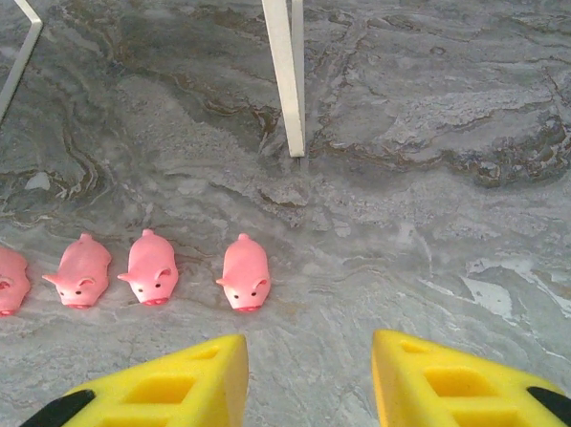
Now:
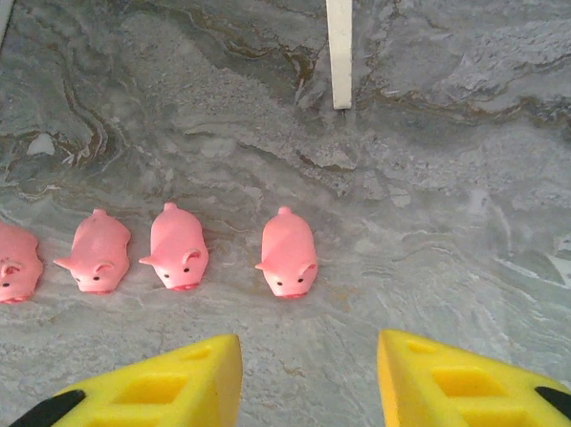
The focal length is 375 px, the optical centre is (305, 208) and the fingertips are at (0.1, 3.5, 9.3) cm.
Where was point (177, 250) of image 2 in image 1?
[151, 268]
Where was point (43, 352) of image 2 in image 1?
[22, 362]
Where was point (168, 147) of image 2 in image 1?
[150, 185]
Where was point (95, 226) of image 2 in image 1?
[81, 248]
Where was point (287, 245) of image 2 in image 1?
[244, 264]
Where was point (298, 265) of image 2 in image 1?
[253, 280]
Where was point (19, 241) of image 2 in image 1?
[11, 261]
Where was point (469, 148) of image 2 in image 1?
[399, 190]
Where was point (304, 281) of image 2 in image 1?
[257, 295]
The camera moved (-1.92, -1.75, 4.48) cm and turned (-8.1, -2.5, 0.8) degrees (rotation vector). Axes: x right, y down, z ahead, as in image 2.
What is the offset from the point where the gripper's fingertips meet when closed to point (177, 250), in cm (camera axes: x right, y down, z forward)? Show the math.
In image 1: (151, 268)
Lens distortion: small
With the camera's turn undone = (151, 268) rotated by (8.1, 2.5, -0.8) degrees = (172, 216)
Parallax in y = 216 - 250 = -34 px
Pixels from centre = 216 - 208 = 8 px
Depth = (focal length * move down - pixels from centre * move ahead) / parallax = (375 * (-1.75) - 8 * 4.48) / (-34) = (-656.25 - 35.84) / (-34) = -692.09 / (-34) = 20.4 cm
Right of the camera = (x - centre x) * depth / focal length = (177 - 305) * 20.4 / 375 = -7.0 cm
Down from the camera = (y - centre y) * depth / focal length = (250 - 208) * 20.4 / 375 = 2.3 cm
Offset = (right, down, depth) - fingertips = (-7.0, 2.3, 20.4) - (0.1, 3.5, 9.3) = (-7.1, -1.2, 11.1) cm
Would the fingertips close on that exact spot? no
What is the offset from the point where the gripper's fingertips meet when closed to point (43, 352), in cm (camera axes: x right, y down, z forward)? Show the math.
In image 1: (22, 362)
Lens distortion: small
With the camera's turn undone = (22, 362) rotated by (8.1, 2.5, -0.8) degrees = (60, 303)
Parallax in y = 303 - 352 = -49 px
Pixels from centre = 303 - 208 = 95 px
Depth = (focal length * move down - pixels from centre * move ahead) / parallax = (375 * (-1.75) - 95 * 4.48) / (-49) = (-656.25 - 425.6) / (-49) = -1081.85 / (-49) = 22.1 cm
Right of the camera ≈ -15.7 cm
Down from the camera ≈ 8.6 cm
Offset = (right, down, depth) - fingertips = (-15.7, 8.6, 22.1) - (0.1, 3.5, 9.3) = (-15.8, 5.1, 12.8) cm
Would the fingertips close on that exact spot? no
